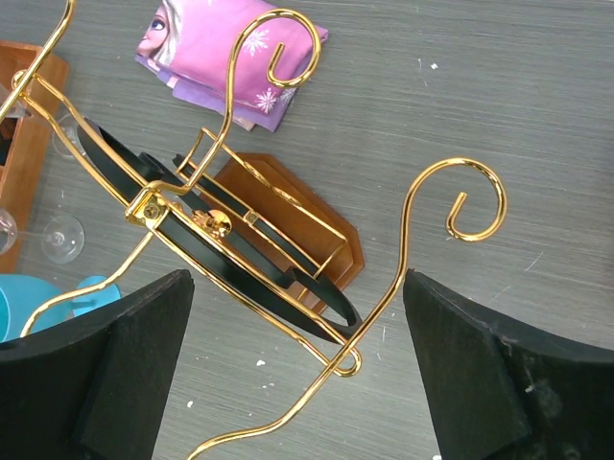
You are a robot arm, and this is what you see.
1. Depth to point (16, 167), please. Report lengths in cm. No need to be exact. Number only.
51
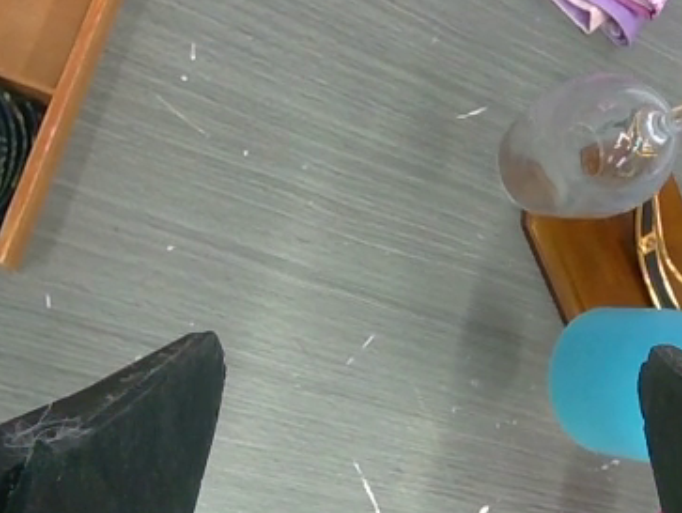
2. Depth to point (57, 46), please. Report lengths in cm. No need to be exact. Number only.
43
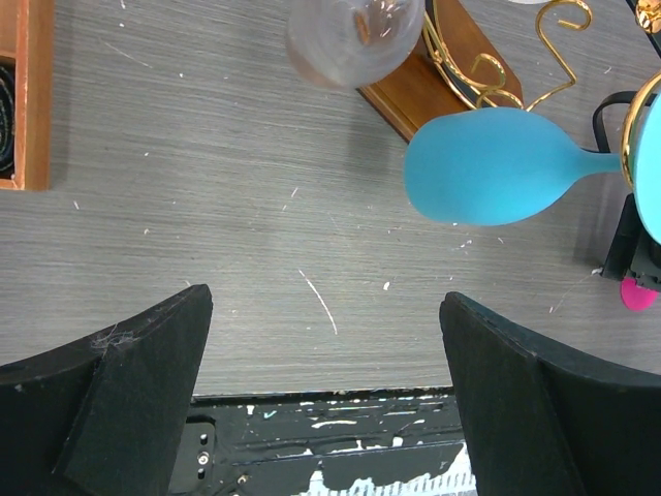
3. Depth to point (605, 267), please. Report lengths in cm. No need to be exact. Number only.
46
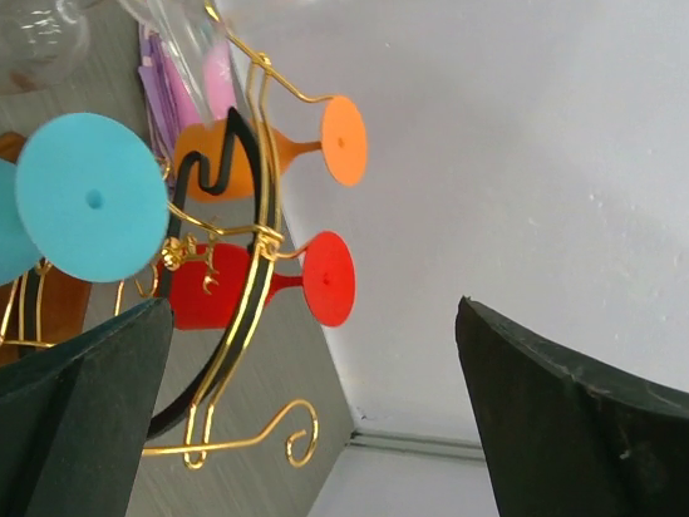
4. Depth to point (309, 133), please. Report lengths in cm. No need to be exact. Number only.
77
